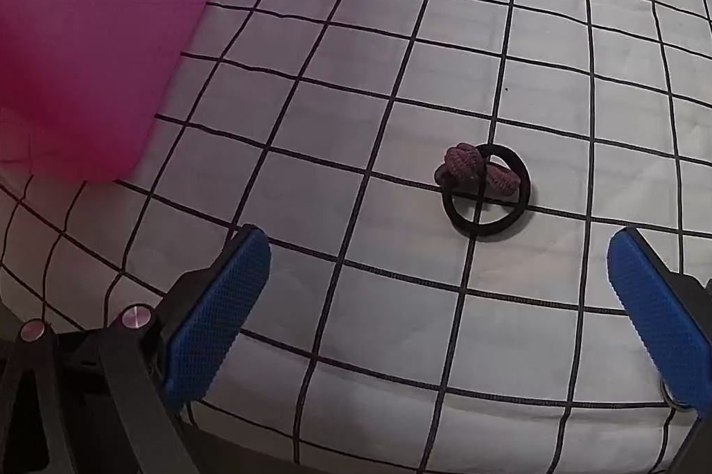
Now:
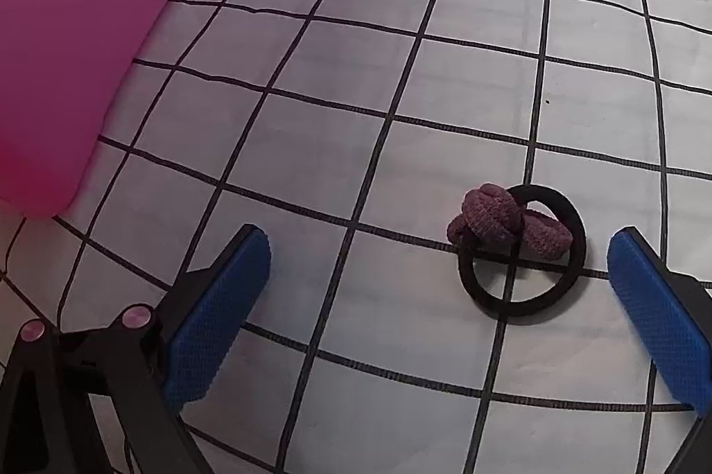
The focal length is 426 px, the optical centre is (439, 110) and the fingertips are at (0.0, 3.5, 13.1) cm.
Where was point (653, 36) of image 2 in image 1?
[592, 41]
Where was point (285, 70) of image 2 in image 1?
[311, 64]
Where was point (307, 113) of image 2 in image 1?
[329, 96]
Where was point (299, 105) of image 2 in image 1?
[323, 90]
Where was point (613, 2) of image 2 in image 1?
[563, 14]
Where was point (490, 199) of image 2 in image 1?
[463, 152]
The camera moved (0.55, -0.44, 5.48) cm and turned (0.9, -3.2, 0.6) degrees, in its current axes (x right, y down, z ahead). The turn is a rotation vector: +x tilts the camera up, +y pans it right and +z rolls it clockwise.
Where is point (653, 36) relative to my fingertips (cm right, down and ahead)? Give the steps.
In image 1: (592, 41)
Lens distortion: too large to triangulate
Depth ≈ 16.4 cm
Right of the camera ≈ 9.2 cm
Down from the camera ≈ -3.2 cm
From the fingertips = (right, down, depth) - fingertips = (9.2, -3.2, 16.4) - (0.0, 3.5, 13.1) = (9.2, -6.7, 3.3) cm
Between the fingers? no
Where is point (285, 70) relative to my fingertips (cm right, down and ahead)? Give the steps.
In image 1: (311, 64)
Lens distortion: small
With the camera's turn undone = (311, 64) rotated by (-0.9, 3.2, -0.6) degrees = (336, 73)
Shift in x = 336 - 285 = 51 px
Pixels from centre = 336 - 439 = -103 px
Depth = (focal length * move right - pixels from centre * move ahead) / shift = (426 * 0.55 - (-103) * 5.48) / 51 = (234.3 - (-564.44)) / 51 = 798.74 / 51 = 15.7 cm
Right of the camera ≈ -5.9 cm
Down from the camera ≈ -1.5 cm
From the fingertips = (right, down, depth) - fingertips = (-5.9, -1.5, 15.7) - (0.0, 3.5, 13.1) = (-5.9, -5.0, 2.6) cm
Between the fingers? no
